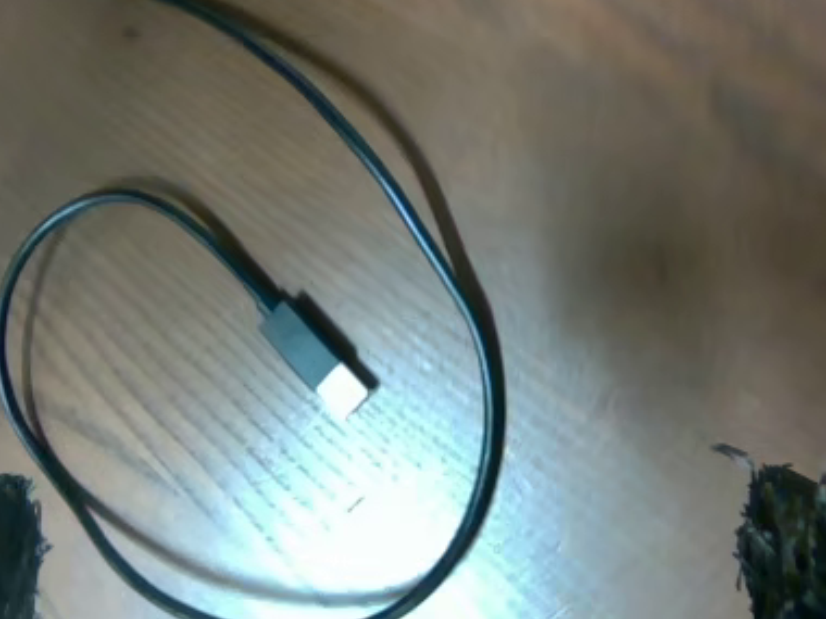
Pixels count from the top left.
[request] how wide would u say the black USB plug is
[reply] 0.018 metres
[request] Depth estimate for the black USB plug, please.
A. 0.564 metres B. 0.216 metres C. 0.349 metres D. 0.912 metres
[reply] B
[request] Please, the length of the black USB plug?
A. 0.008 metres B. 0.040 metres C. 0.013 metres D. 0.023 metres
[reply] B
